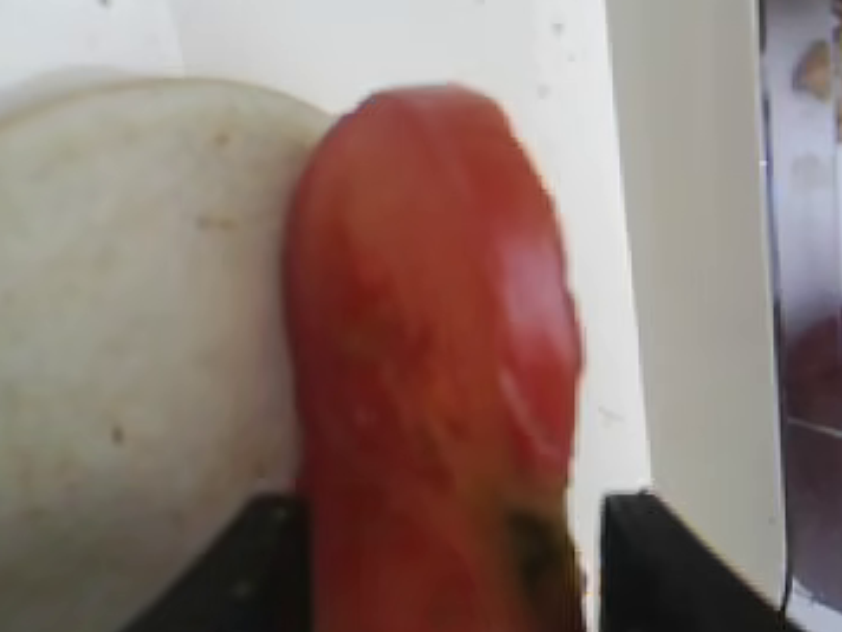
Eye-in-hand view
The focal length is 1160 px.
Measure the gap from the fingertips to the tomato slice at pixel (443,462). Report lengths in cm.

1.4 centimetres.

